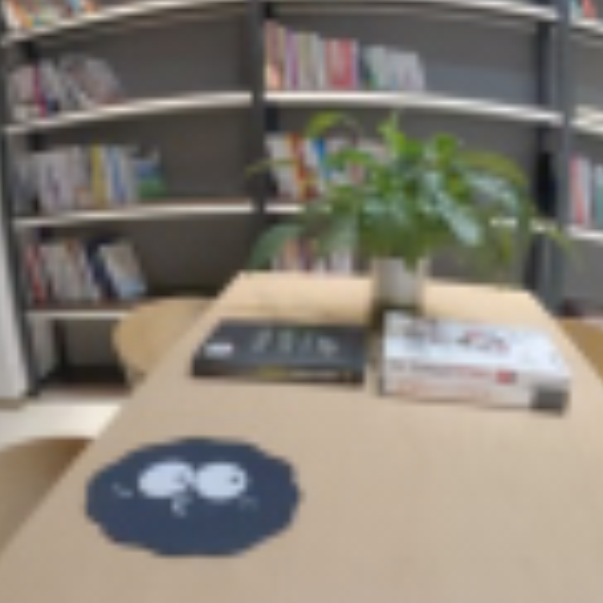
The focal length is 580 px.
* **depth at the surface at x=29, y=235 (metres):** 2.451
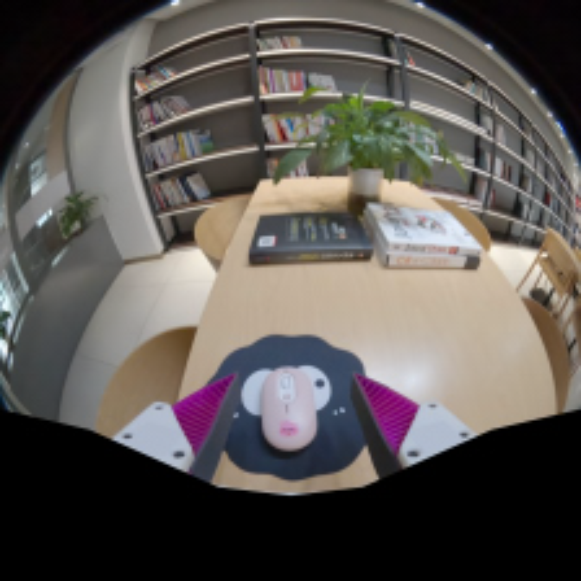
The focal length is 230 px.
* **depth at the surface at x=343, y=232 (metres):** 0.476
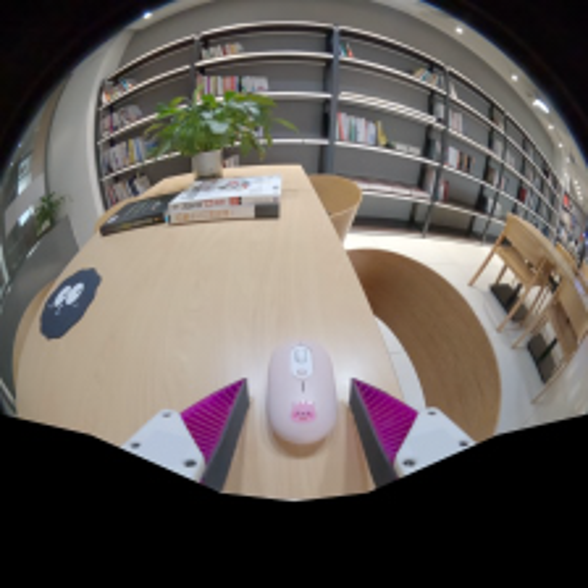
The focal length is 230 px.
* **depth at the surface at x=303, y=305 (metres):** 0.292
